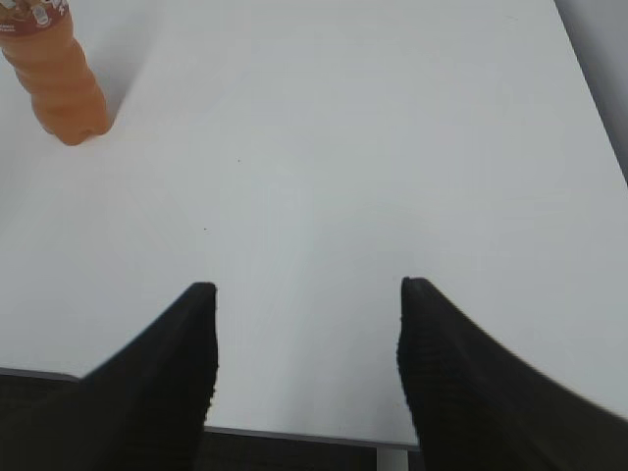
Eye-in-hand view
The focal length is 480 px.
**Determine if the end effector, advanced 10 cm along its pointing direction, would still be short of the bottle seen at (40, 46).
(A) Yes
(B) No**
A

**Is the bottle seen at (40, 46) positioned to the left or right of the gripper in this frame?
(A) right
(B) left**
B

